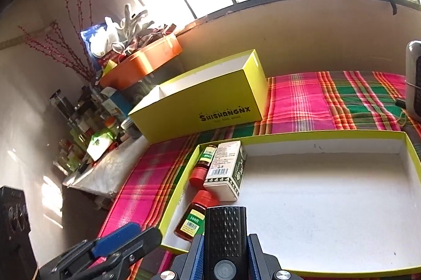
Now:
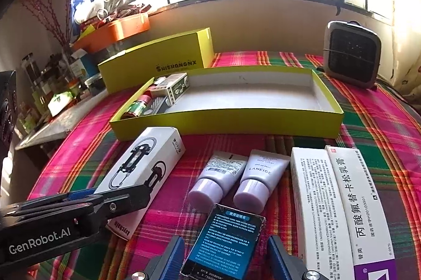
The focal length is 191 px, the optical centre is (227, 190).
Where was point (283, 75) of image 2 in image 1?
[368, 141]
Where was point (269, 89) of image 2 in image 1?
[354, 168]
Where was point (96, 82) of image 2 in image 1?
[133, 125]
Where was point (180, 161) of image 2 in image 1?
out of view
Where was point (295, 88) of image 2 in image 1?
[385, 163]
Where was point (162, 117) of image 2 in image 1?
hidden
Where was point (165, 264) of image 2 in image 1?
on the gripper
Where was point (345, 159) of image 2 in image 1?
out of view
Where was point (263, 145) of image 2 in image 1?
out of view
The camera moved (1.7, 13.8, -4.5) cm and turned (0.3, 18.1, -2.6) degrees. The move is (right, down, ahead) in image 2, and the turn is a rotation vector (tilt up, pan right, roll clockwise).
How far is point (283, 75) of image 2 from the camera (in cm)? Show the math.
In image 1: (368, 141)
Lens distortion: too large to triangulate
Depth ≈ 26.0 cm
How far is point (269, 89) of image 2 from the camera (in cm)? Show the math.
In image 1: (354, 168)
Lens distortion: too large to triangulate
Depth ≈ 26.1 cm
